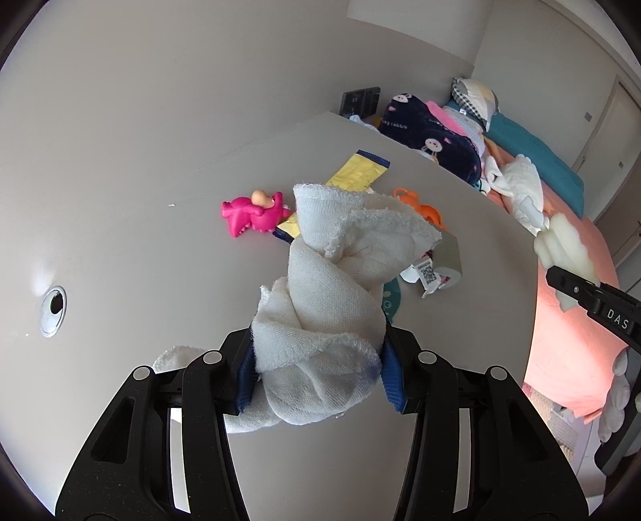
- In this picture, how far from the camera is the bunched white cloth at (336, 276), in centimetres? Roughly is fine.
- 8 centimetres.
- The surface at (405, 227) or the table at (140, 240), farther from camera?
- The table at (140, 240).
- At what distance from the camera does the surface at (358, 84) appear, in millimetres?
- 479 millimetres.
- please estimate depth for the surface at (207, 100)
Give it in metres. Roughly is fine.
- 0.25 metres.
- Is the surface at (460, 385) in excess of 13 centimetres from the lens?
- No.
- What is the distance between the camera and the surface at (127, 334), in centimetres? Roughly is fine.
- 17 centimetres.
